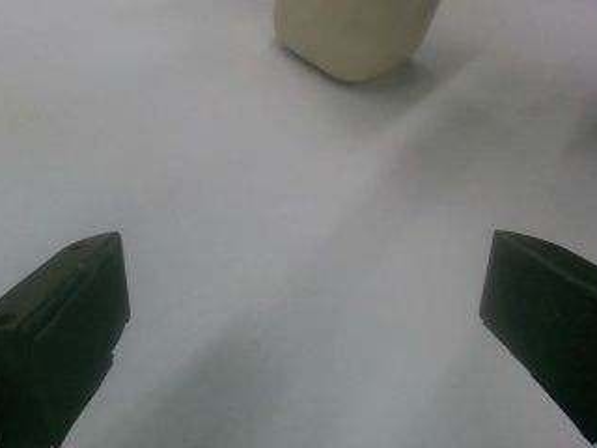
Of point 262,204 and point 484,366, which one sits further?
point 262,204

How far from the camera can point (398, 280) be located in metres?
0.172

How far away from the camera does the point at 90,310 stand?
72mm

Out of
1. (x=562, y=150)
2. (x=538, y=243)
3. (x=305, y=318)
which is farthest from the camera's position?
(x=562, y=150)

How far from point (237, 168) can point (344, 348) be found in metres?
0.097

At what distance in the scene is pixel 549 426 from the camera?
0.147 m

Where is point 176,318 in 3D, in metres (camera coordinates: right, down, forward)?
(-0.045, 0.034, 0.144)

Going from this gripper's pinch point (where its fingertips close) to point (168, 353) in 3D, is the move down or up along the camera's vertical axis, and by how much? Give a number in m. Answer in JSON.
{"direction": "down", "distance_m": 0.037}

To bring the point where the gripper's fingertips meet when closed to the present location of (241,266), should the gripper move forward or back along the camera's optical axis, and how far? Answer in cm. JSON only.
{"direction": "forward", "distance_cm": 4.9}

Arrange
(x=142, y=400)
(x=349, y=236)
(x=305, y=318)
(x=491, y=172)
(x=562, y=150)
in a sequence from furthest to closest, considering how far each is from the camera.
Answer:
(x=562, y=150) → (x=491, y=172) → (x=349, y=236) → (x=305, y=318) → (x=142, y=400)

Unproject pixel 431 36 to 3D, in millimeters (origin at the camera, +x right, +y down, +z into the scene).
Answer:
(100, -142, 315)

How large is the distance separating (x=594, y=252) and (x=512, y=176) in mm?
53

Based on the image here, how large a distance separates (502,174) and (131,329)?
0.201 m

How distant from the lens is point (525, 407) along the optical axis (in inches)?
5.87

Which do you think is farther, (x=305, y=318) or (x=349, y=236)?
(x=349, y=236)

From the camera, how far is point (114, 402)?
12.4cm

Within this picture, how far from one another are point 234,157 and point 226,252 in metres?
0.056

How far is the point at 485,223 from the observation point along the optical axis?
20.2 centimetres

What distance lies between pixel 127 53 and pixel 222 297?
17.5cm

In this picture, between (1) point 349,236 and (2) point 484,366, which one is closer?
(2) point 484,366

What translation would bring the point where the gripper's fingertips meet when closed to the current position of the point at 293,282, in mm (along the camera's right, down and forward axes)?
(-2, 16, 48)

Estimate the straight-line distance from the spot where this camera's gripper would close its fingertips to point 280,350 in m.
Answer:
0.049

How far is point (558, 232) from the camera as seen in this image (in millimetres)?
207

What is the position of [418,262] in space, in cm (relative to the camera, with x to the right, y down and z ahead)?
(5.2, 1.7, 18.0)

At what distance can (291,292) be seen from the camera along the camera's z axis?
16.0cm

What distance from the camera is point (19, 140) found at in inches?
7.16

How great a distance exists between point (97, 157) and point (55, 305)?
0.141 meters
